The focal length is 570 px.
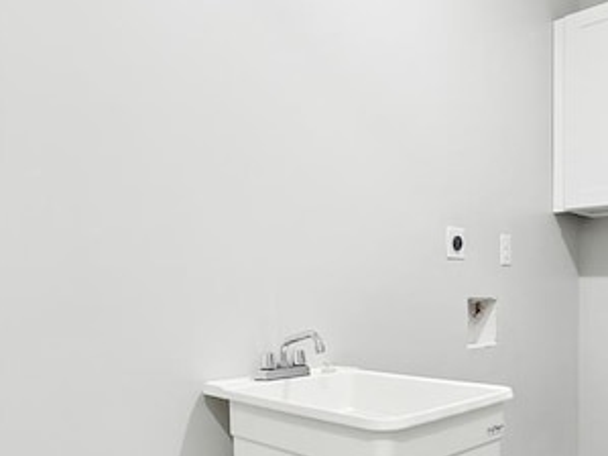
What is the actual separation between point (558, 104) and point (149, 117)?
208 centimetres

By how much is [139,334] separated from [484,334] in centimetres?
147

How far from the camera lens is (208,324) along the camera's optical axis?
1.40 metres

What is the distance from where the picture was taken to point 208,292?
141 centimetres

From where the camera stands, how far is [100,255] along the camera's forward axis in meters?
1.25

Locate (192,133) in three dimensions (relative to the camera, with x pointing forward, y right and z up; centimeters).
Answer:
(143, -26, 21)

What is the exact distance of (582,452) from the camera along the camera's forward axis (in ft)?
8.71

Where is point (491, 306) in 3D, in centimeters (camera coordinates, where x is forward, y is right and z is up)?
(225, 77, -33)

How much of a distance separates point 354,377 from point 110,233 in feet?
2.29

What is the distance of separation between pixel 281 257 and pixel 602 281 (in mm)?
1961

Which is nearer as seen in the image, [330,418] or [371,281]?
[330,418]

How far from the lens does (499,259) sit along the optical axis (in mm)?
2304

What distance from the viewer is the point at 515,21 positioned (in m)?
2.52

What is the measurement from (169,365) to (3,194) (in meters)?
0.48

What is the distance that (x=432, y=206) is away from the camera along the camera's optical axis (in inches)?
79.9

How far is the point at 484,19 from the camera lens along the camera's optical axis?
92.4 inches

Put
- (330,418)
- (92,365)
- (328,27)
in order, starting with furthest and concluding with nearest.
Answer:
(328,27), (92,365), (330,418)

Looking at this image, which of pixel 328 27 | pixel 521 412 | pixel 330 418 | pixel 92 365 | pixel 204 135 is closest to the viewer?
pixel 330 418

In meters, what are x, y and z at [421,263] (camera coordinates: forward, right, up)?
(1.96, 0.42, -0.13)

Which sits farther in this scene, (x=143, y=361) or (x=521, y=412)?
(x=521, y=412)

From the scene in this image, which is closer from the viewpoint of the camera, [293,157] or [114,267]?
[114,267]

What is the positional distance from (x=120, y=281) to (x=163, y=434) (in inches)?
14.1

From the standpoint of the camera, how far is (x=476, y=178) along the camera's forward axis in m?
2.24
